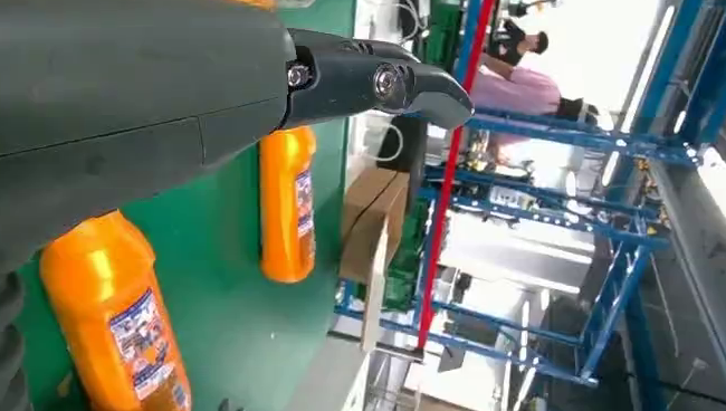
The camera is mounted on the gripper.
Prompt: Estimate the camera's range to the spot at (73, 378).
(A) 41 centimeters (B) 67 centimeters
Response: (A) 41 centimeters

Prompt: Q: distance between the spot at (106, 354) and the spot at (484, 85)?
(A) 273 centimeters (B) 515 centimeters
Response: (A) 273 centimeters

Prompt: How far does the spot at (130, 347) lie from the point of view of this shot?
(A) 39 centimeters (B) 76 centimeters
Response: (A) 39 centimeters

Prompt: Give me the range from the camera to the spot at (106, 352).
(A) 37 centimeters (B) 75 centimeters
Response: (A) 37 centimeters

